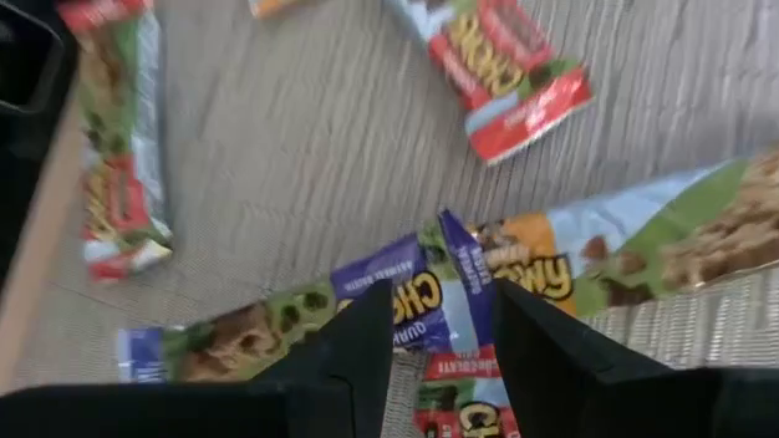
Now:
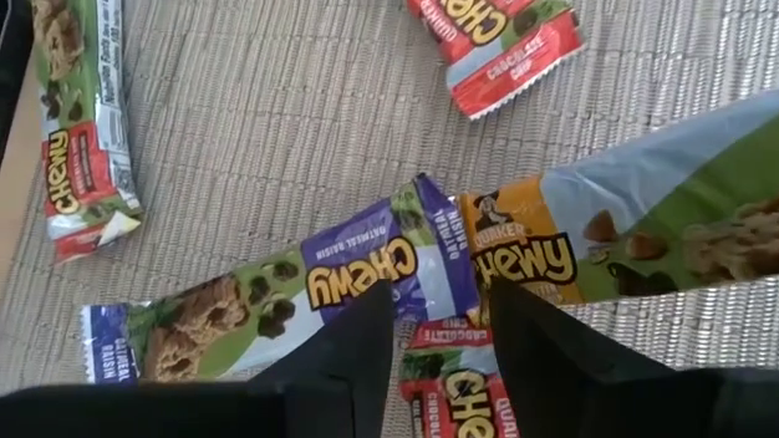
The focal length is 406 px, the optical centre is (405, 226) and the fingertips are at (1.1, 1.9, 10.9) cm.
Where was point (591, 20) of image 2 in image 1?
[601, 76]
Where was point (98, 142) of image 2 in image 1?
[135, 173]
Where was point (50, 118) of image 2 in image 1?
[91, 149]
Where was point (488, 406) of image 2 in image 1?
out of view
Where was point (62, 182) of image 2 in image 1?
[100, 210]
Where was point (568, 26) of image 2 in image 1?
[579, 82]
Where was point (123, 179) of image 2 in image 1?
[157, 209]
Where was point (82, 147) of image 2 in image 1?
[120, 178]
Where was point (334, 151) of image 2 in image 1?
[357, 189]
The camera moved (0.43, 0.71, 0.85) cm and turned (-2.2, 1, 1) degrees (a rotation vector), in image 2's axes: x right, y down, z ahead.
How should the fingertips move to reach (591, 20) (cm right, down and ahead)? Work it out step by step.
Same point in image 1: (601, 76)
Lens distortion: small
With the camera's turn undone = (601, 76) rotated by (2.2, -1, -1) degrees = (592, 56)
Disparity in y = 56 - 20 = 36 px
Pixels from centre = 56 - 226 = -170 px
Depth = (focal length * move down - pixels from centre * move ahead) / disparity = (406 * 0.71 - (-170) * 0.85) / 36 = (288.26 - (-144.5)) / 36 = 432.76 / 36 = 12.0 cm
Right of the camera ~ 5.6 cm
Down from the camera ~ -6.2 cm
Offset = (right, down, depth) - fingertips = (5.6, -6.2, 12.0) - (1.1, 1.9, 10.9) = (4.5, -8.1, 1.1) cm
Between the fingers? no
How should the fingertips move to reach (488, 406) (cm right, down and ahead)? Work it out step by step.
Same point in image 1: out of view, so can't triangulate
Depth ~ 11.0 cm
Right of the camera = (x - centre x) * depth / focal length = (488 - 405) * 11.0 / 406 = 2.2 cm
Down from the camera = (y - centre y) * depth / focal length = (406 - 226) * 11.0 / 406 = 4.9 cm
Offset = (right, down, depth) - fingertips = (2.2, 4.9, 11.0) - (1.1, 1.9, 10.9) = (1.1, 3.0, 0.1) cm
Between the fingers? no
